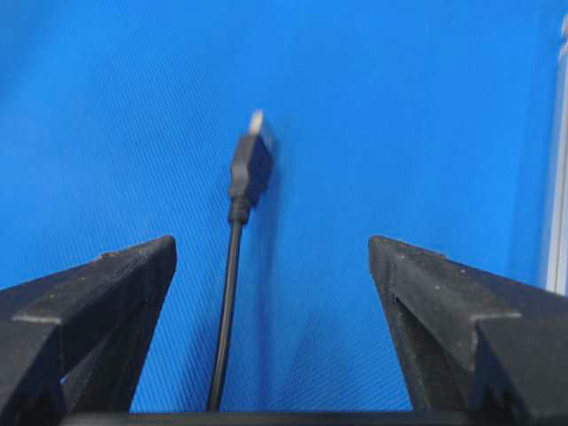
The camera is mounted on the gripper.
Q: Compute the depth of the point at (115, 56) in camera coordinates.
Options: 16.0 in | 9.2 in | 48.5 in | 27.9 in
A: 9.2 in
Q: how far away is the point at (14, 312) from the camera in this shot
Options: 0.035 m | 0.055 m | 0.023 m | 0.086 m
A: 0.086 m
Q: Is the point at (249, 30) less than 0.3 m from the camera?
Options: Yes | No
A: Yes
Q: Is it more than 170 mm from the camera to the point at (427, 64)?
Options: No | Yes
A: Yes
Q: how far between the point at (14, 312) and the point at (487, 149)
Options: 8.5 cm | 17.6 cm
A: 17.6 cm
